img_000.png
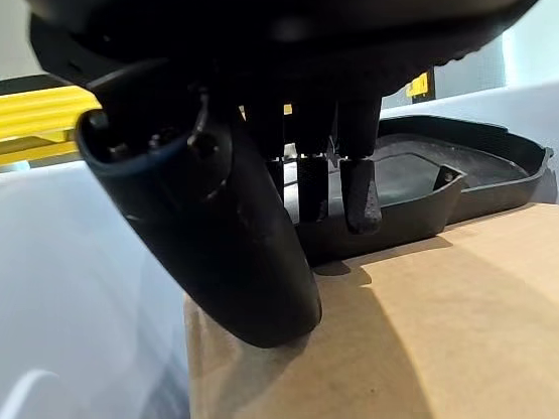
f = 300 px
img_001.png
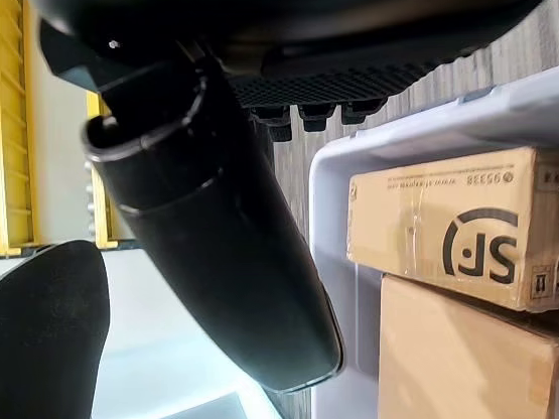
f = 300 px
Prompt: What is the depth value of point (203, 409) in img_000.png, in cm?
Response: Looks like 9.5 centimeters.

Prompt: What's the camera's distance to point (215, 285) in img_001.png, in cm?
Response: The camera is 6.9 centimeters from point (215, 285) in img_001.png.

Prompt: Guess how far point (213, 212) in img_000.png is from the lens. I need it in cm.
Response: Approximately 6.6 centimeters.

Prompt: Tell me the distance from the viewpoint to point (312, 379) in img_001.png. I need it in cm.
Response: Depth: 9.6 centimeters.

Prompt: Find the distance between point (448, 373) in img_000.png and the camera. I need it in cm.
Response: About 8.7 centimeters from the camera.

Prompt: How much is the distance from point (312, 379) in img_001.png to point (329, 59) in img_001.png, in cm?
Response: My estimate is 9.2 centimeters.

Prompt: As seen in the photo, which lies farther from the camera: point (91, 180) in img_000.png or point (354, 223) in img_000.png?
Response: That would be point (91, 180) in img_000.png.

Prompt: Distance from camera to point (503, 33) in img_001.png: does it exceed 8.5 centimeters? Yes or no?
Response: no

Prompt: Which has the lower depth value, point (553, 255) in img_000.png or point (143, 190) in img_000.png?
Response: Looks like point (143, 190) in img_000.png.

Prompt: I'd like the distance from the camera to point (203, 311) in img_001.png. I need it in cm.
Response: Looks like 7.3 centimeters.

